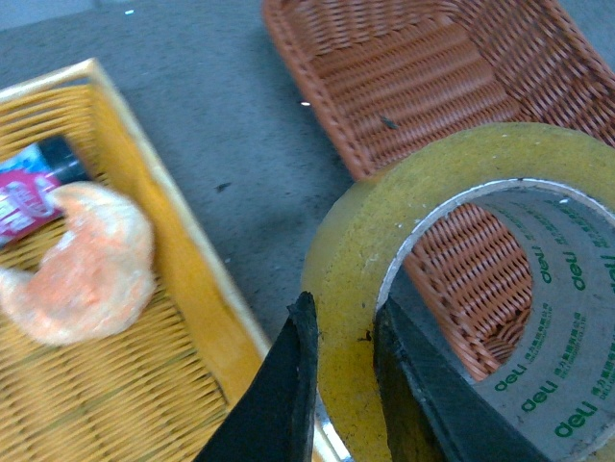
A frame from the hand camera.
Q: Tell me the distance between point <94, 185> and point <175, 81>. Give it in centimetres. Just the number.
A: 14.5
Q: From where the camera sits, does point <516, 263> lie nearer than point <346, 396>? Reply YES or NO.
A: NO
Q: Depth of point <94, 185> from the viewer (centimetres)? Just the number.
A: 23.2
Q: How much distance lies between point <516, 263> and point <383, 394>, point to point (centimetres)? Just the number.
A: 26.1
